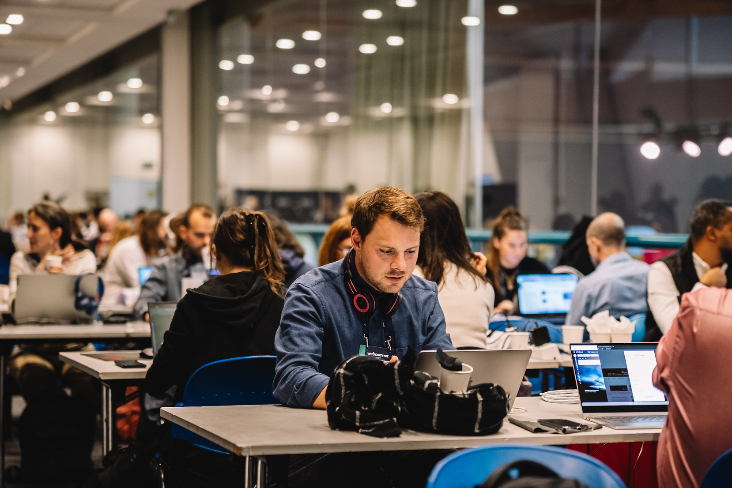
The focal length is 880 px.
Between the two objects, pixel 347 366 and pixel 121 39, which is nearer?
pixel 347 366

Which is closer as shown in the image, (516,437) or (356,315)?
(516,437)

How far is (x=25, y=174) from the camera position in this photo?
20.4 metres

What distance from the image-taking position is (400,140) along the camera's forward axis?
8.23 metres

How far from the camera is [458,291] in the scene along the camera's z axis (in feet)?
11.8

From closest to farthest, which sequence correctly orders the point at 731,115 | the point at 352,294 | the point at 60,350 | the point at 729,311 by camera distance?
the point at 729,311
the point at 352,294
the point at 60,350
the point at 731,115

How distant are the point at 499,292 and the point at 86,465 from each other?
2.68 metres

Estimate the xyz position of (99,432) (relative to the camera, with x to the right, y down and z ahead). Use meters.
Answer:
(-1.76, 1.25, 5.86)

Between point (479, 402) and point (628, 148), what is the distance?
609 centimetres

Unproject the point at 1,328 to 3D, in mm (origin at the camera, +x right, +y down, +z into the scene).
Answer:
(-1922, 447, 4705)

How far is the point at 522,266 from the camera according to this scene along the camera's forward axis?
594 centimetres

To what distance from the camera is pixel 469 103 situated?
24.9ft

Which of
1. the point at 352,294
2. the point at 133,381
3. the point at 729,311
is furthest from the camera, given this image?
the point at 133,381

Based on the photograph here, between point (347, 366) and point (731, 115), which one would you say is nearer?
point (347, 366)

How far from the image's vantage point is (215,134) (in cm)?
1106

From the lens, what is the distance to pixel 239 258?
3.39 m

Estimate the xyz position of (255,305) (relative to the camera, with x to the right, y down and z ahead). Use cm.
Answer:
(-41, 23, 325)

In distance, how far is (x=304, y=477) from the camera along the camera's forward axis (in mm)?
2466

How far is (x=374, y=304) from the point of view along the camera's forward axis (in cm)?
263

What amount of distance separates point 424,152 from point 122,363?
15.4ft

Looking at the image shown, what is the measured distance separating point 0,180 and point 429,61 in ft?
58.1

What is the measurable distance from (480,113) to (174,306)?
14.6ft

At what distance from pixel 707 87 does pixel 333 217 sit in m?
3.86
